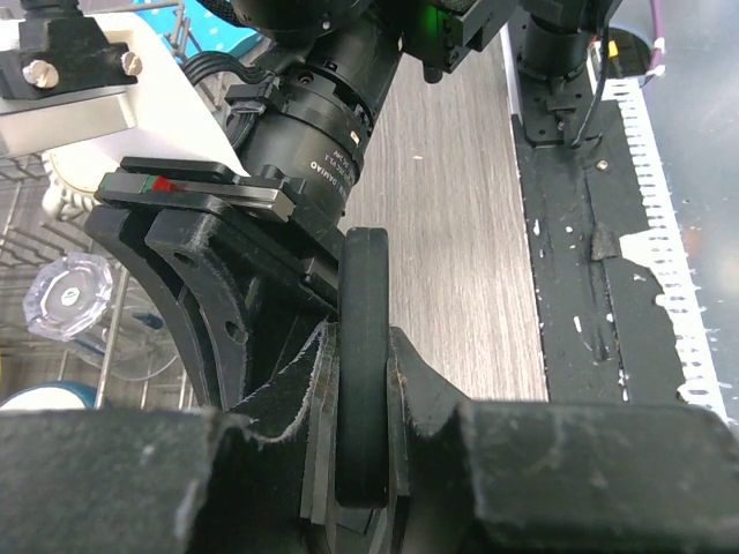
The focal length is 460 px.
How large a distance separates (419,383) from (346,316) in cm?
2.7

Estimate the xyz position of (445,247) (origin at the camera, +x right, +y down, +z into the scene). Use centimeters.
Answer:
(6.9, -3.0, 42.2)

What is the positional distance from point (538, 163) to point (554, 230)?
2.88 inches

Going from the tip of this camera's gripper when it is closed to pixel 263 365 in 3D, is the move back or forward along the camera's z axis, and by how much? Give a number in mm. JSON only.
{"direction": "forward", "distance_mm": 25}

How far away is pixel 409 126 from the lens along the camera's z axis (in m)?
0.476

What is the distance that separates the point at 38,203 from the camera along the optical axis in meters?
0.497

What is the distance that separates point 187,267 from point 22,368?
41.4 centimetres

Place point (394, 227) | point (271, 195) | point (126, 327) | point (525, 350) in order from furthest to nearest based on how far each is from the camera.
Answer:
point (394, 227), point (525, 350), point (126, 327), point (271, 195)

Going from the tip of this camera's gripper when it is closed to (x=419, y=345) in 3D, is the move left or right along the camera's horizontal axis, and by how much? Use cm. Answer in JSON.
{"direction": "right", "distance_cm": 4.6}

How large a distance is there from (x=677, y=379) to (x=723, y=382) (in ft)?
0.109

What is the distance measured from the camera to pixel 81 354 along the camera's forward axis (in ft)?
1.096

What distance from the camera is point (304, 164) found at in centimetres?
16.6

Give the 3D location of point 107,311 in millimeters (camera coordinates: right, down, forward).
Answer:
(-180, 22, 308)

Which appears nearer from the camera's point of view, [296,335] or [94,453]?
[94,453]

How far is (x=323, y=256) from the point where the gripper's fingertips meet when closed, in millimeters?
37

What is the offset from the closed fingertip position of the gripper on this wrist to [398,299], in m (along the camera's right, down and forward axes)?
(0.029, 0.000, 0.262)

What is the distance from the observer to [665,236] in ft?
1.296

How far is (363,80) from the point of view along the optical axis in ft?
0.599

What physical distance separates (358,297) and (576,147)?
1.311 feet

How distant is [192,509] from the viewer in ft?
0.098

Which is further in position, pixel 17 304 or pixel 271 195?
pixel 17 304

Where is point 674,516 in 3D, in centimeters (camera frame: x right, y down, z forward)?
(2.0, 1.6, 3.0)

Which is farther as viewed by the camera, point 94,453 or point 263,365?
point 263,365

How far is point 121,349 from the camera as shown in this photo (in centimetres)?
34.1

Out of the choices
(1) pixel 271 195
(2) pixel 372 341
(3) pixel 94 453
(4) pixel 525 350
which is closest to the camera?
(3) pixel 94 453

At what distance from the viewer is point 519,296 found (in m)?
0.396

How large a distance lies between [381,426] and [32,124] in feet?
0.332
